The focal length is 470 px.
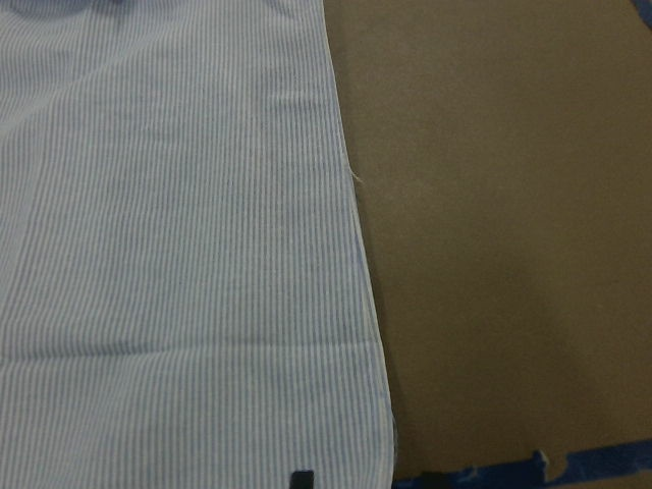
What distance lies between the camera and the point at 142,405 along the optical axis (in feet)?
0.601

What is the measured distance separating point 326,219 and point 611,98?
0.514 feet

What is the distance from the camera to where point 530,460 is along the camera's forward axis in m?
0.170

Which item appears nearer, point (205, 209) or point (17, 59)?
point (205, 209)

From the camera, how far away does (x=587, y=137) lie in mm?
226

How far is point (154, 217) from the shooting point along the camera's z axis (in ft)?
0.730

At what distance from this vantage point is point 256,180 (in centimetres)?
22.5

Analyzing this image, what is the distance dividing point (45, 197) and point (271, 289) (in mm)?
125

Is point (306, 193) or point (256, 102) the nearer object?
point (306, 193)

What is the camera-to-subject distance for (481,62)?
250 mm

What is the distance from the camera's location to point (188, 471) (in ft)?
0.568

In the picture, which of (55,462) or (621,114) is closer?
(55,462)

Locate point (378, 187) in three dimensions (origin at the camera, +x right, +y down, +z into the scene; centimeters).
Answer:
(2.4, -2.6, 22.2)

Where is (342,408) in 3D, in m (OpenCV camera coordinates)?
(0.006, 0.063, 0.179)

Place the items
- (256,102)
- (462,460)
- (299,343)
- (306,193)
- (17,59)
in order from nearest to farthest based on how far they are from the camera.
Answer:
(462,460) → (299,343) → (306,193) → (256,102) → (17,59)

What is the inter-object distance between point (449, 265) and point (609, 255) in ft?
0.222

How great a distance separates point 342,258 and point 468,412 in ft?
0.259

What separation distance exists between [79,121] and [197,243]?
0.333ft

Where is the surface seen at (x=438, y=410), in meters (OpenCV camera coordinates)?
(0.042, 0.064, 0.179)

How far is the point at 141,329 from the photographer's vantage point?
7.84 inches

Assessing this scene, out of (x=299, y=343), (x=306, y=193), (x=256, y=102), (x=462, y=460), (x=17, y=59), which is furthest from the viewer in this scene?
(x=17, y=59)

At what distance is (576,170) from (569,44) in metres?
0.081

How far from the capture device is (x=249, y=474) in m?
0.172
